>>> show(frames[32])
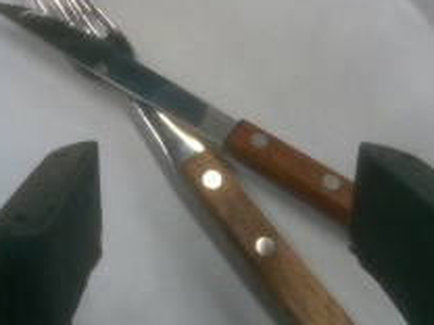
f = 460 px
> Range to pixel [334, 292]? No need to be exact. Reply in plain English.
It's about 0.15 m away.
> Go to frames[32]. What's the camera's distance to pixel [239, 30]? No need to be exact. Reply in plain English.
0.18 m from the camera.
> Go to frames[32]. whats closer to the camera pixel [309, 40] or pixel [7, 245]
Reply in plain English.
Pixel [7, 245] sits closer.
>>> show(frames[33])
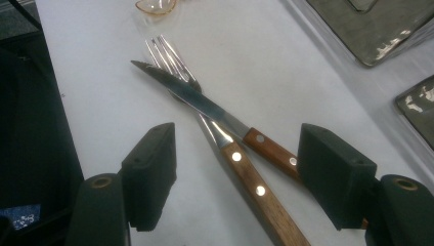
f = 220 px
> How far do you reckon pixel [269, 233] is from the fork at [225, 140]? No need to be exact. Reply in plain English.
Somewhere around 0.07 m.
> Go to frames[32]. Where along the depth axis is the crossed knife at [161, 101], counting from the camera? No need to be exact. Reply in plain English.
Roughly 0.16 m from the viewpoint.
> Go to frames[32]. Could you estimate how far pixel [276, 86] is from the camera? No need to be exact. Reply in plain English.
The depth is 0.18 m.
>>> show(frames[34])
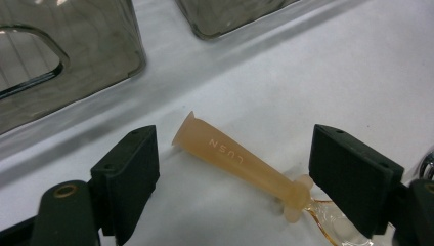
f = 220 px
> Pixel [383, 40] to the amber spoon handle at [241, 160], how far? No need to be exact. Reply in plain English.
~0.15 m
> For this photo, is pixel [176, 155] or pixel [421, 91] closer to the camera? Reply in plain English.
Pretty sure it's pixel [176, 155].
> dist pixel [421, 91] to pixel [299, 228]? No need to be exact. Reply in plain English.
Estimated: 0.14 m.
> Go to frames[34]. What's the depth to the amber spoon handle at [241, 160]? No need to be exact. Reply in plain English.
Somewhere near 0.11 m.
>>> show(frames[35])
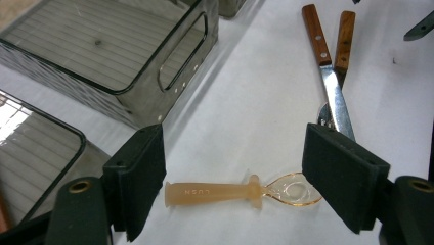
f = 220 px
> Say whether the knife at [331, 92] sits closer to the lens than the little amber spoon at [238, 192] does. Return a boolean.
false
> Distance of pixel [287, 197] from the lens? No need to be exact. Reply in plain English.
0.19 m, roughly.
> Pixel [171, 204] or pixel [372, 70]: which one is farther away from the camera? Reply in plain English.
I think pixel [372, 70].
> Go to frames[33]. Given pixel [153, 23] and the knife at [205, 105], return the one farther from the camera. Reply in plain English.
Pixel [153, 23] is farther.
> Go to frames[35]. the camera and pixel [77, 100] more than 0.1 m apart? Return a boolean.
true
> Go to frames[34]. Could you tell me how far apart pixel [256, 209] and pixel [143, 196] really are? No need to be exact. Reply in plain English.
They're about 0.07 m apart.
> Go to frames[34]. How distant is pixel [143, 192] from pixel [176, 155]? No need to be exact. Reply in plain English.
Close to 0.04 m.
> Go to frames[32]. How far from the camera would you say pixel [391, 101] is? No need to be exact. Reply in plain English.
Pixel [391, 101] sits about 0.18 m away.
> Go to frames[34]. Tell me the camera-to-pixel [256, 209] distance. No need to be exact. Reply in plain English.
Its depth is about 0.12 m.
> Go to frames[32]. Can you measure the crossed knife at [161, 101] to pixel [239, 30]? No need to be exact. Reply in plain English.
About 0.05 m apart.
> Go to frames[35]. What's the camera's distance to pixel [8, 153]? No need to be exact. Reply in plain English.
0.21 m or so.
